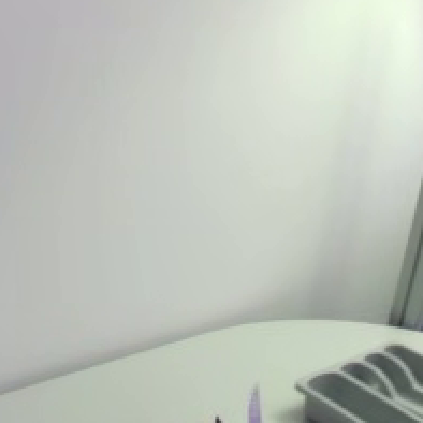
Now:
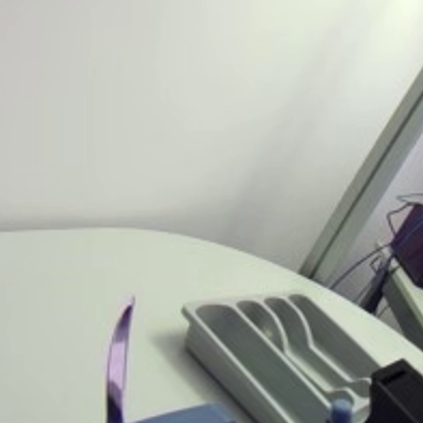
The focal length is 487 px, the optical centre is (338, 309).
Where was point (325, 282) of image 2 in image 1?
[415, 325]
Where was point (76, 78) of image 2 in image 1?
[139, 211]
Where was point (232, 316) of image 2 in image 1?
[340, 380]
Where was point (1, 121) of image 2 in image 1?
[85, 266]
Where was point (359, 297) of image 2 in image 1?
out of view
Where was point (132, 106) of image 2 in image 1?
[195, 220]
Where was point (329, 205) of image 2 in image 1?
[397, 250]
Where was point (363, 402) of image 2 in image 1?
out of view
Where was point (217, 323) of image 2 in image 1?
[329, 389]
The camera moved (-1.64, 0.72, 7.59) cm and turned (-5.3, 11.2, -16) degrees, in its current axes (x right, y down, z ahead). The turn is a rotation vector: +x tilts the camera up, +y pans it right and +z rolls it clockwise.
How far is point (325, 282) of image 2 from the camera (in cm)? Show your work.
Same point in image 1: (415, 325)
Lens distortion: small
With the camera's turn undone = (415, 325) rotated by (5.3, -11.2, 16) degrees = (319, 288)
Parallax in x = 319 - 325 = -6 px, too small to triangulate
Estimated depth ≈ 112.0 cm
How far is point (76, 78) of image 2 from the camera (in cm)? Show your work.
Same point in image 1: (139, 211)
Lens distortion: too large to triangulate
Estimated depth ≈ 57.8 cm
